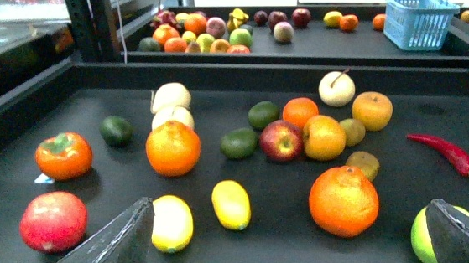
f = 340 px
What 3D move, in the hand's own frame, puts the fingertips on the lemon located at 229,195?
Left 59mm, down 281mm, forward 341mm
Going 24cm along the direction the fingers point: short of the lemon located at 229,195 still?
Yes
